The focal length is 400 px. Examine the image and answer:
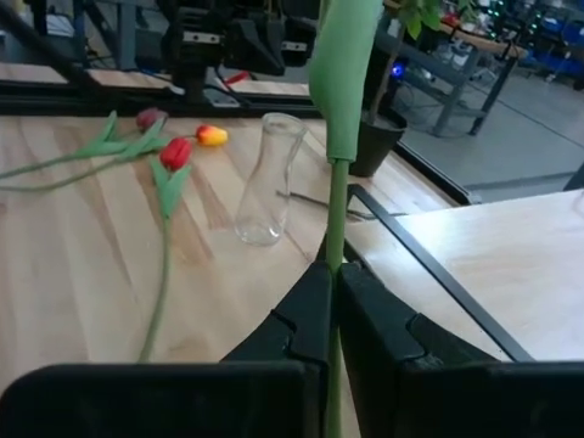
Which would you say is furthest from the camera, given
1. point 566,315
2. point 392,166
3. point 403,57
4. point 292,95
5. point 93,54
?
point 403,57

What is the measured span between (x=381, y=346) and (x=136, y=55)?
6.613 feet

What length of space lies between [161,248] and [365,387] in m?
0.375

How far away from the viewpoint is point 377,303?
0.079 metres

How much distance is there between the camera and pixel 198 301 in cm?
38.0

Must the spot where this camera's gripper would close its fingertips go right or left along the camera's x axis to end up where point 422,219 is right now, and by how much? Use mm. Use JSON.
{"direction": "right", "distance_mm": 88}

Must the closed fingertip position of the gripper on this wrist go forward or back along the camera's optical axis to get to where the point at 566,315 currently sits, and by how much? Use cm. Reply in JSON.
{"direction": "forward", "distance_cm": 14.9}

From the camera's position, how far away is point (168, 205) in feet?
1.547

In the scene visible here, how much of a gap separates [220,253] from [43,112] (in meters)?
0.353

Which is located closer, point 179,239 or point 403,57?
point 179,239

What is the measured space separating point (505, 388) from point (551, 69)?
662.2 centimetres

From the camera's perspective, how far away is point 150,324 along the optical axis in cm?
34.7

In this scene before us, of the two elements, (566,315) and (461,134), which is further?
(461,134)

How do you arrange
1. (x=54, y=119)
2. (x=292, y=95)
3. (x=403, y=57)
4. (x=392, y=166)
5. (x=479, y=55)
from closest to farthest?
(x=54, y=119)
(x=392, y=166)
(x=292, y=95)
(x=479, y=55)
(x=403, y=57)

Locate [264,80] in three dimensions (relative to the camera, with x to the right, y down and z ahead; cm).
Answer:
(-6.0, -30.5, 87.7)

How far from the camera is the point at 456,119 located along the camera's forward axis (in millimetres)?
4020

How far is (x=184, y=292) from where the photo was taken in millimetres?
383

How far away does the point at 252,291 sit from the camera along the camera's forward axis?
16.00 inches

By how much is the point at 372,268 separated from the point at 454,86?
373.4 cm

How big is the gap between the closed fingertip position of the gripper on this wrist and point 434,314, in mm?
139

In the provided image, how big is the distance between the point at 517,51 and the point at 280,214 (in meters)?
3.871

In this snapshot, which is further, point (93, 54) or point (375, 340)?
point (93, 54)

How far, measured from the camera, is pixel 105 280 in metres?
0.371

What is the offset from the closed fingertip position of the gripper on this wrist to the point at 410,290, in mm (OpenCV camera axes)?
(58, 25, 129)

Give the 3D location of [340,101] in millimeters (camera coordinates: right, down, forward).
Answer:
(13, -33, 110)

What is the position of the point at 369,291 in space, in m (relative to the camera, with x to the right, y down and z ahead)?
(0.017, 0.016, 0.086)

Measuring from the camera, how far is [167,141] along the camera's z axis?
57.2cm
